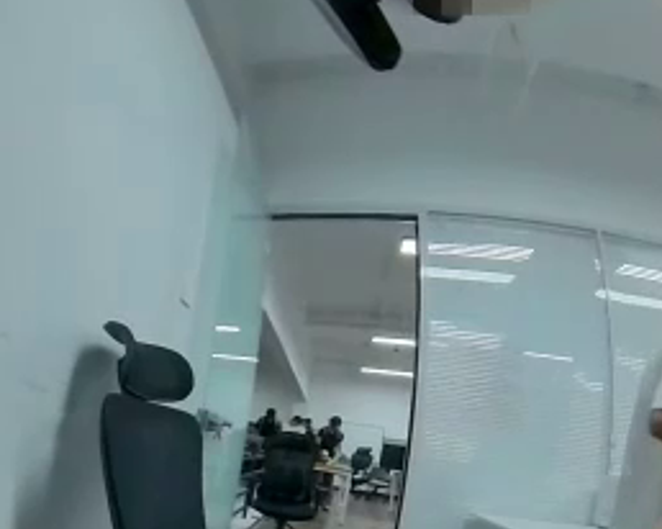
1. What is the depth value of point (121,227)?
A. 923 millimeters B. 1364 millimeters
A.
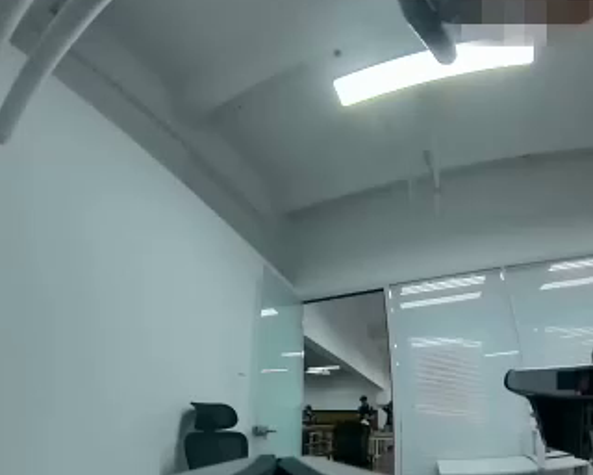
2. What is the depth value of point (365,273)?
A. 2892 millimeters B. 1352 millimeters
A.
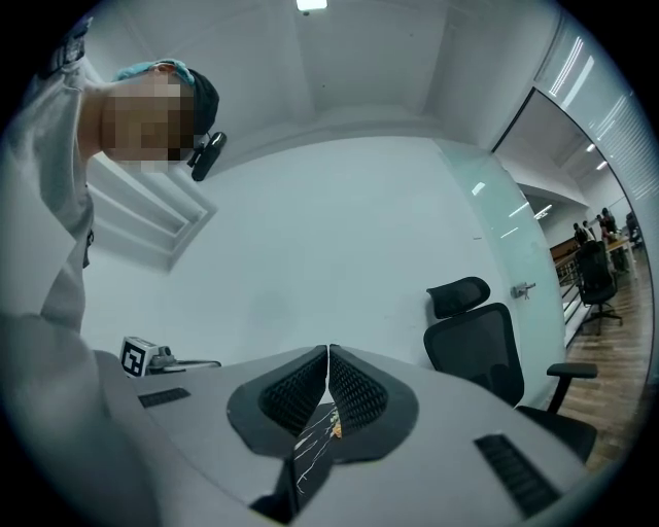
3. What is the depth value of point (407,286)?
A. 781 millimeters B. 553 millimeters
A.
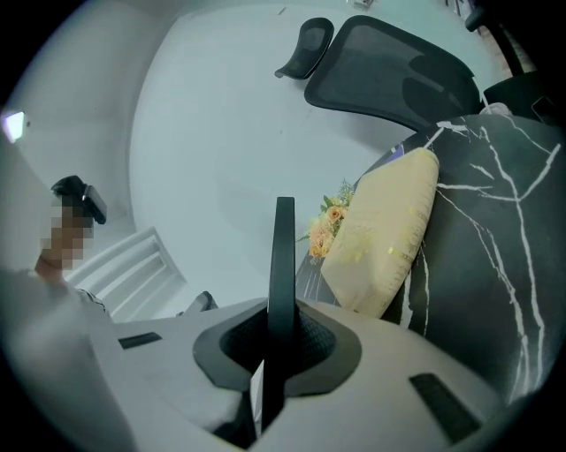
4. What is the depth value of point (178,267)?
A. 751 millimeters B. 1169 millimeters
B.
